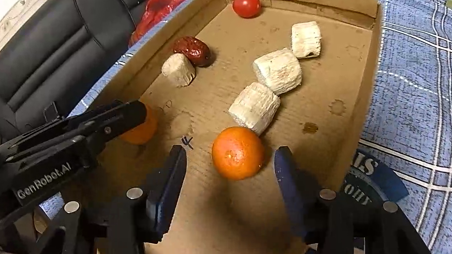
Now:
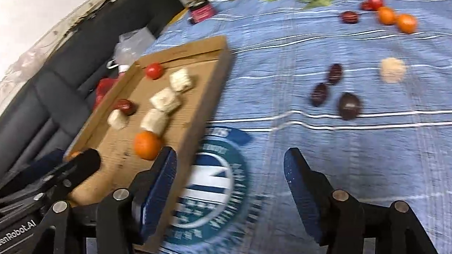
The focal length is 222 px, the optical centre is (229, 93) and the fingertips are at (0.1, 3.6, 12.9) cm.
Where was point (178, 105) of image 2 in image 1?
[298, 85]
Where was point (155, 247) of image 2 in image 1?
out of view
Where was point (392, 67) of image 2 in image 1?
out of view
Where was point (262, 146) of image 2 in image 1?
[417, 211]
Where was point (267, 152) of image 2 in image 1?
[421, 224]
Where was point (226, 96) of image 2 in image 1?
[374, 97]
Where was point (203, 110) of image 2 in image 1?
[358, 115]
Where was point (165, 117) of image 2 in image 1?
[276, 104]
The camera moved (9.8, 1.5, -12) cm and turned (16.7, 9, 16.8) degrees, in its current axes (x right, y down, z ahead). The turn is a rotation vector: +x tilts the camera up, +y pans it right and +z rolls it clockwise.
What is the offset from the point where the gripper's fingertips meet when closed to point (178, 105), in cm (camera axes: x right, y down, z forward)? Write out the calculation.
Same point in image 1: (298, 85)
Lens distortion: small
With the camera's turn undone = (298, 85) rotated by (-16.7, -9, -16.8) degrees = (267, 135)
Shift in x = 267 - 178 = 89 px
Pixels from centre = 267 - 229 = 38 px
Depth = (focal length * move right - pixels from centre * move ahead) / shift = (222 * 9.8 - 38 * (-12)) / 89 = (2175.6 - (-456)) / 89 = 2631.6 / 89 = 29.6 cm
Right of the camera = (x - centre x) * depth / focal length = (178 - 229) * 29.6 / 222 = -6.8 cm
Down from the camera = (y - centre y) * depth / focal length = (105 - 93) * 29.6 / 222 = 1.6 cm
Offset = (right, down, depth) - fingertips = (-6.8, 1.6, 29.6) - (0.1, 3.6, 12.9) = (-6.9, -2.0, 16.7) cm
Would closing now pinch that exact spot? no
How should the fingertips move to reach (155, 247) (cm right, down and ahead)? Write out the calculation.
Same point in image 1: out of view, so can't triangulate
Depth: about 15.4 cm
Right of the camera: about -6.5 cm
Down from the camera: about 13.7 cm
Offset = (right, down, depth) - fingertips = (-6.5, 13.7, 15.4) - (0.1, 3.6, 12.9) = (-6.6, 10.1, 2.5) cm
Would closing now pinch that exact spot? no
